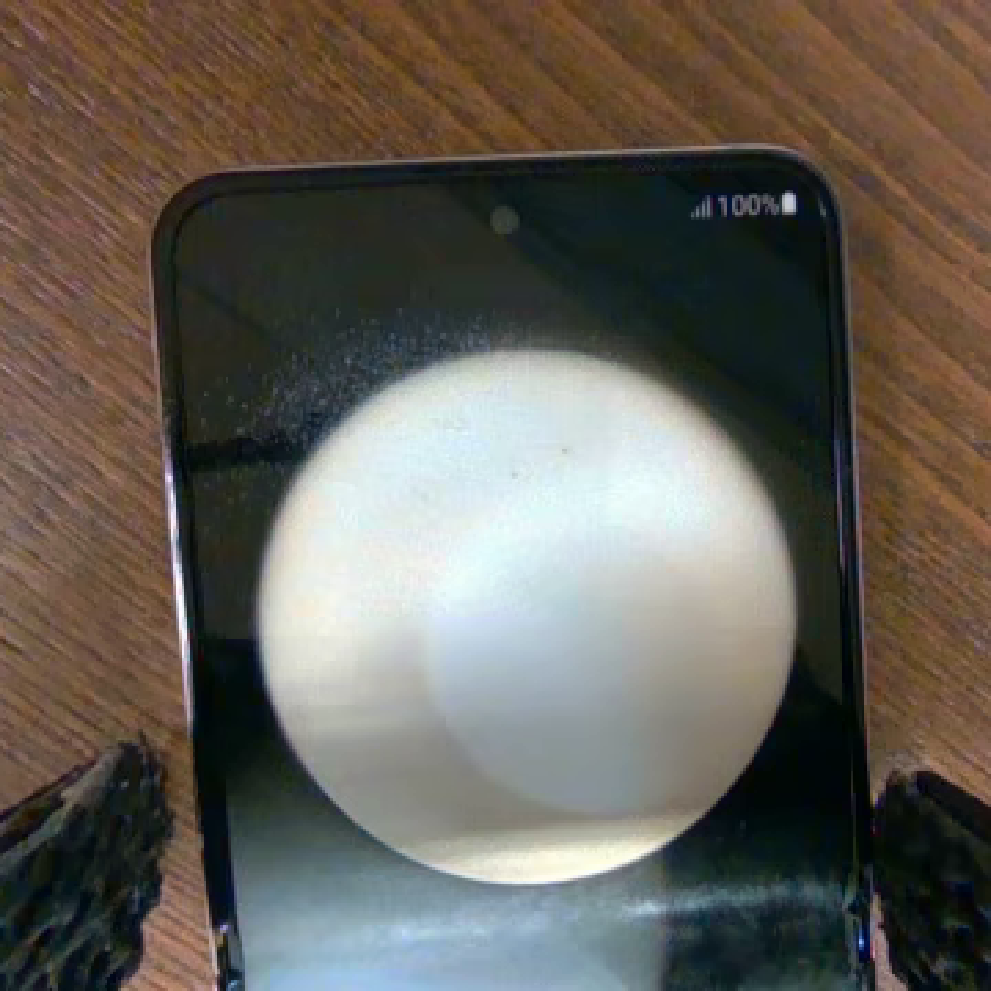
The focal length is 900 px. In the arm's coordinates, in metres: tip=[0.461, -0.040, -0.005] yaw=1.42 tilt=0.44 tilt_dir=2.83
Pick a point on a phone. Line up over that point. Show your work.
Phone: at (507, 356)
Going straight down, the gripper lands at: (526, 813)
Error right in the picture ~ -0.002 m
Error up in the picture ~ 0.048 m
Picture right, in the arm's axes = (cos(yaw), sin(yaw)) = (cos(1.42), sin(1.42)) = (0.150, 0.989)
Picture up, in the arm's axes = (-sin(yaw), cos(yaw)) = (-0.989, 0.150)
Move = error right * picture right + error up * picture up = -0.002 * (0.150, 0.989) + 0.048 * (-0.989, 0.150) = (-0.048, 0.005) m
New position = tip + move = (0.461, -0.040) + (-0.048, 0.005) = (0.413, -0.035) m
Distance to move = sqrt((-0.048)**2 + 0.005**2) = 0.048 m
Lined up already (within 0.02 m)? 0.048 >= 0.02, so no
